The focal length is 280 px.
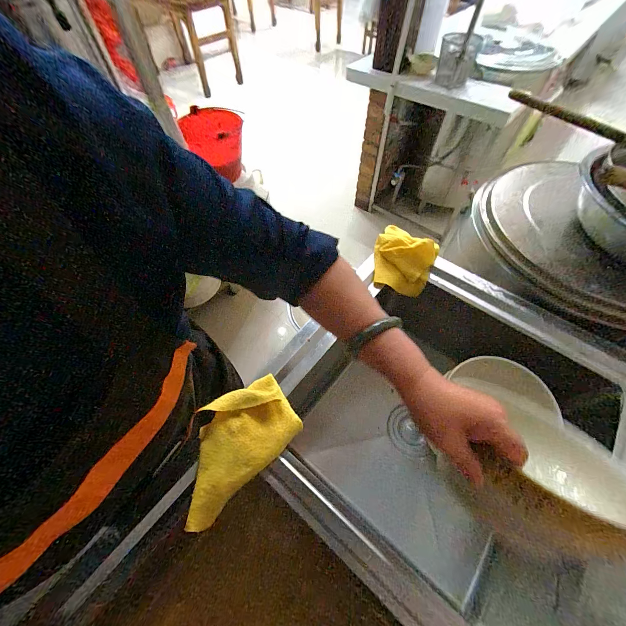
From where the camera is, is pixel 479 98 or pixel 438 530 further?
pixel 479 98

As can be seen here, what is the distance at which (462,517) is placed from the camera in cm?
54.6

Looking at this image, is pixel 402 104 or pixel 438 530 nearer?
pixel 438 530

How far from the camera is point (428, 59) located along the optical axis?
136.7 centimetres

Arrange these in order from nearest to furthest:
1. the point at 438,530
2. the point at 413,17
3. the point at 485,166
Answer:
the point at 438,530, the point at 413,17, the point at 485,166

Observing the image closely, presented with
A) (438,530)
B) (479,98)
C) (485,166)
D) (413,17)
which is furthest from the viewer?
(485,166)

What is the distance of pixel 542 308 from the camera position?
57.7 centimetres

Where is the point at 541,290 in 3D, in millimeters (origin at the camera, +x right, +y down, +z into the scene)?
(485, -48, 589)

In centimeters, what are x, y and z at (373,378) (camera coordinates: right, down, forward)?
(14.8, 16.2, 68.3)

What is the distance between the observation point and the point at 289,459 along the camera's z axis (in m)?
0.436

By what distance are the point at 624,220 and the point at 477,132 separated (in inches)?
50.50

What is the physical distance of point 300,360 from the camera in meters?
0.520

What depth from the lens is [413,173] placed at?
182.4cm

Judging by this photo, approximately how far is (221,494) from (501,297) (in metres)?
0.643

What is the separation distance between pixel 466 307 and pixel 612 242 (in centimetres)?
28.7

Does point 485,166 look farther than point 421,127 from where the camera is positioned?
Yes

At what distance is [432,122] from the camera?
146.5cm

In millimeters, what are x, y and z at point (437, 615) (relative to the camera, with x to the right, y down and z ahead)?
(152, 371, 339)

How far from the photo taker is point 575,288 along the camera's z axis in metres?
0.564

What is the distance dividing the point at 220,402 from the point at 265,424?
8.1 cm

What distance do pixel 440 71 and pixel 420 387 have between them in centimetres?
166.8

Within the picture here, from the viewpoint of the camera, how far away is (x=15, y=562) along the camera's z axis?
188 mm

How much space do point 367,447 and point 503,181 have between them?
2.542 ft
